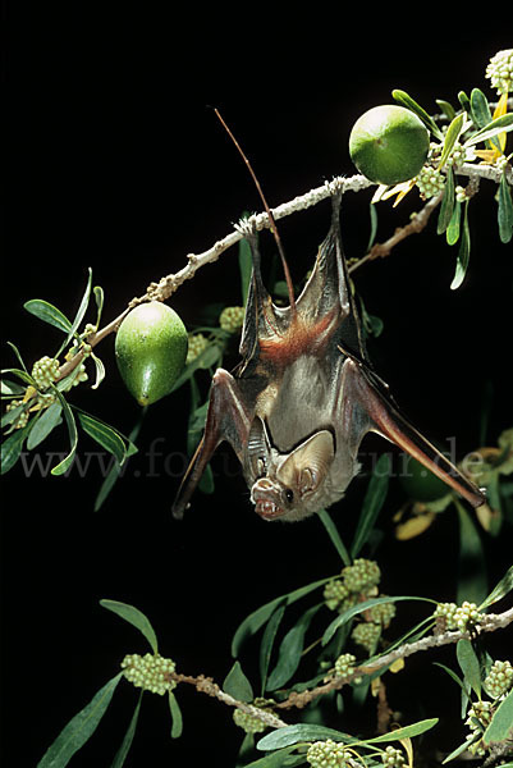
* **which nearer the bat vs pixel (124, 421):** the bat
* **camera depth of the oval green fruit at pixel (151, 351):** 456 millimetres
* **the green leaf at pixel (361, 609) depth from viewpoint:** 509 millimetres
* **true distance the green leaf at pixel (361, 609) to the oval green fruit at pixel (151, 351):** 121 millimetres
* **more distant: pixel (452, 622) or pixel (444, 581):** pixel (444, 581)
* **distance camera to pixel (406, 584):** 606 millimetres
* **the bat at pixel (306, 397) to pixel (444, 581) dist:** 157 millimetres
